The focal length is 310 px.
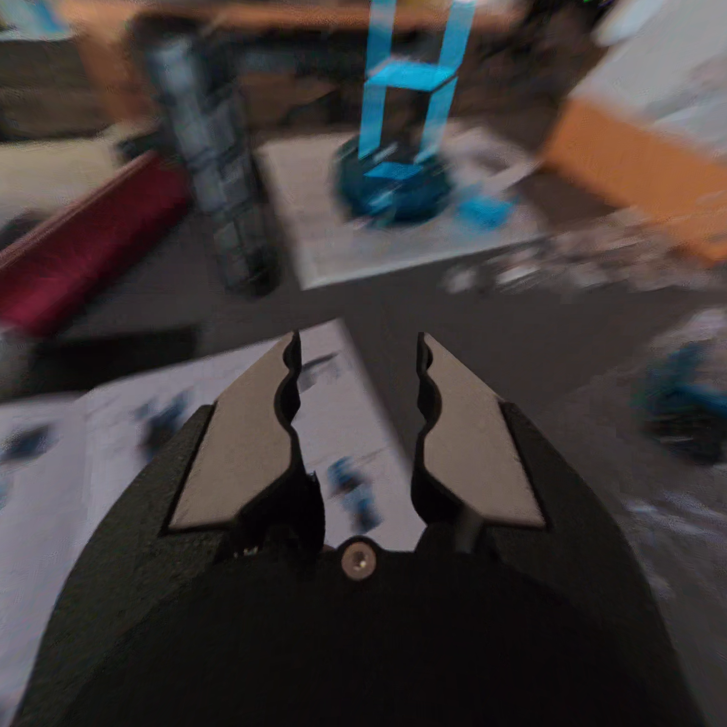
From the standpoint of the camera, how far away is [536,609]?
0.05m

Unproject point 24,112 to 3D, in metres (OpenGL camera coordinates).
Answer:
(-2.072, 1.535, -1.866)

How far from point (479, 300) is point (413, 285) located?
72 mm

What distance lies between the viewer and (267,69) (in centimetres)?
90.5

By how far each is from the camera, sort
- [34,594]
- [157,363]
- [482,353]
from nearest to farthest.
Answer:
[34,594]
[157,363]
[482,353]

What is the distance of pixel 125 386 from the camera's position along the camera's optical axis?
242 millimetres

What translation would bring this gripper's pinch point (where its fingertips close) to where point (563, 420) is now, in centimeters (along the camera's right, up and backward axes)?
(17.3, -6.4, -11.0)

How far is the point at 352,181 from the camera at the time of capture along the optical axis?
0.28m

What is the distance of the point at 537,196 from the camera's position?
1.421 ft

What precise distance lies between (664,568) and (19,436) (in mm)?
455

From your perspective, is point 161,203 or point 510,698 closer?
point 510,698

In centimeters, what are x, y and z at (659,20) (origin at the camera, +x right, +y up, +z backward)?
(32.3, 37.4, -33.2)

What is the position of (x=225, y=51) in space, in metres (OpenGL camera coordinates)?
(-0.077, 0.174, -0.170)

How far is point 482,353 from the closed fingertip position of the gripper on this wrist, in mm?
180

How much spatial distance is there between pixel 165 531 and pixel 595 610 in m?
0.08

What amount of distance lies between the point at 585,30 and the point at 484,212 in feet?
15.84

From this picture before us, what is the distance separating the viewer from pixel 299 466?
7.3 centimetres

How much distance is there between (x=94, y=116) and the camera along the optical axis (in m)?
1.90

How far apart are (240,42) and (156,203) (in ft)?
3.03

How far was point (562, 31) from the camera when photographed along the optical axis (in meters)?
3.26

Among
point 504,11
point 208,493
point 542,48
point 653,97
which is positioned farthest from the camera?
point 542,48

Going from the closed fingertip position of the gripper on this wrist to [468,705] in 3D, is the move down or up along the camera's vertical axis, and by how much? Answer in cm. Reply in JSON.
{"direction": "down", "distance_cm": 5.7}

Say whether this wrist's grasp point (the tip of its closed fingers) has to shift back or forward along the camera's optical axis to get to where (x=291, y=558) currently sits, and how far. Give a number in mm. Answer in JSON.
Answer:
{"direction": "back", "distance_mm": 101}

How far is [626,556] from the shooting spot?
56 millimetres

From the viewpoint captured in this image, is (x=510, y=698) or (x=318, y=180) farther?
(x=318, y=180)

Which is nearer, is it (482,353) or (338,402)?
(338,402)

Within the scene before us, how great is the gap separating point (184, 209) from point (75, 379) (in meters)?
0.21
